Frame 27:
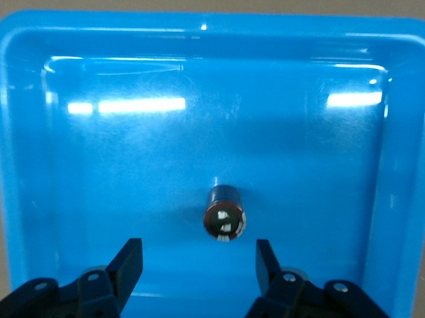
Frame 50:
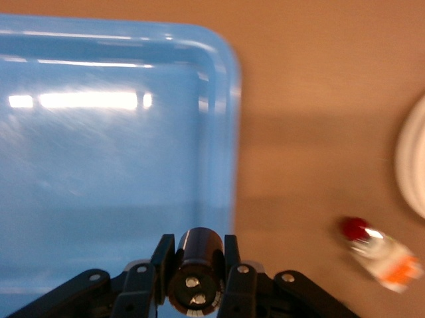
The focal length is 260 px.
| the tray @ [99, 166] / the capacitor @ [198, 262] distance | 14.8 cm. |
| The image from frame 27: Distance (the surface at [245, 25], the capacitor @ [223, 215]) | 13.2 cm. |
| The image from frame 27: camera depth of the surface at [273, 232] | 22.9 cm. |
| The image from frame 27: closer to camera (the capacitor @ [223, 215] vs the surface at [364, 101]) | The capacitor @ [223, 215]. |
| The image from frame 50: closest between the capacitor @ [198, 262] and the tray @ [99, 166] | The capacitor. |
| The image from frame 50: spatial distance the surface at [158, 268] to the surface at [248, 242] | 14.6 cm. |
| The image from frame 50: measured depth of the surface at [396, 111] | 23.7 cm. |
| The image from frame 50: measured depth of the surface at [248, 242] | 25.4 cm. |
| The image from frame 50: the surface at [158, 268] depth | 12.4 cm. |
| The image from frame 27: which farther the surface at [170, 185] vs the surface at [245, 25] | The surface at [170, 185]. |
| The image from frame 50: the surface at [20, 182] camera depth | 22.9 cm. |
